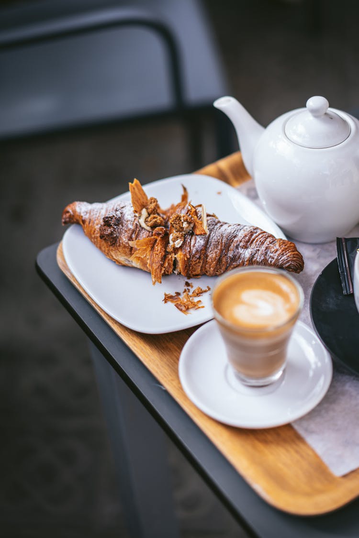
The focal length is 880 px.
Can you tell me whether the flaky croissant pastry or the glass of latte seen at column 257, row 321 is closer to the camera?
=> the glass of latte
Can you tell me whether the spot at pixel column 265, row 217 or the spot at pixel column 329, row 408 is closer to the camera?
=> the spot at pixel column 329, row 408
Can you tell me whether the teapot spout or the white saucer is closer to the camera?
=> the white saucer
How far is the teapot lid from me, looking through this camera?
=> 764 mm
Compute the depth of the white square plate seen at column 137, row 283 in camera coordinates.
=> 791 mm
Who's closer to the camera, the spot at pixel column 162, row 190 or the spot at pixel column 263, row 389?
=> the spot at pixel column 263, row 389
How far is the white square plate seen at column 137, row 283 located from the glass of latte seen at column 257, row 321?
=> 166 mm
